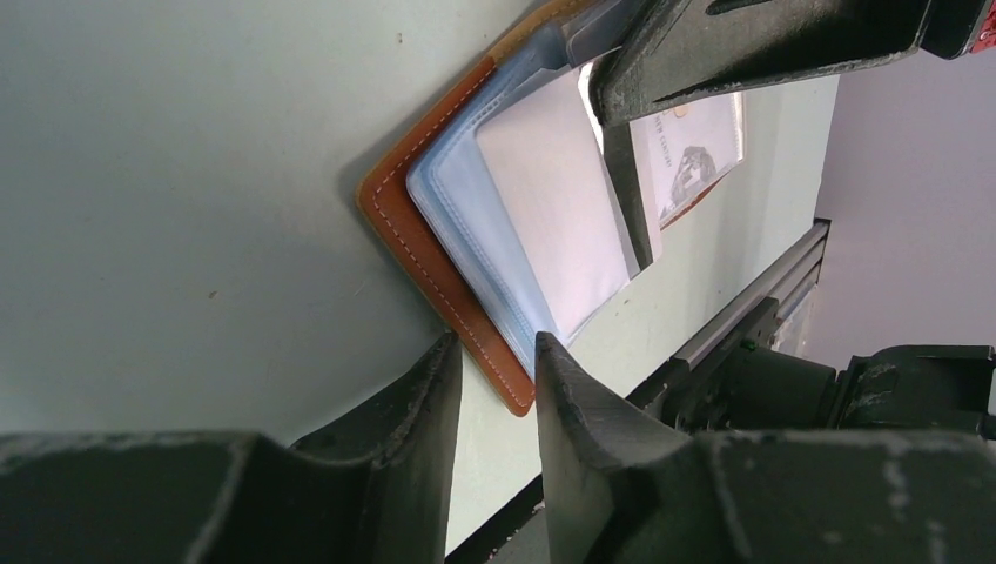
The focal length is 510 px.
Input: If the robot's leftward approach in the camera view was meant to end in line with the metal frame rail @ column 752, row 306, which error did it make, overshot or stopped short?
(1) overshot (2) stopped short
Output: (1) overshot
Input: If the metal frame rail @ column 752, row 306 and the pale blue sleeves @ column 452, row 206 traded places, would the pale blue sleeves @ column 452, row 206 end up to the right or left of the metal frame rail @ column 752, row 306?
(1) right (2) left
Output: (1) right
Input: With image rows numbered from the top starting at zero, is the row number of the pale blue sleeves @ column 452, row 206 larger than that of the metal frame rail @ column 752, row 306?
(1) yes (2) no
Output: (2) no
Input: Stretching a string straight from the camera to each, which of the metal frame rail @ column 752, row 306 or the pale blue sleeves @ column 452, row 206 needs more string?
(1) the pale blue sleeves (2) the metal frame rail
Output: (2) the metal frame rail
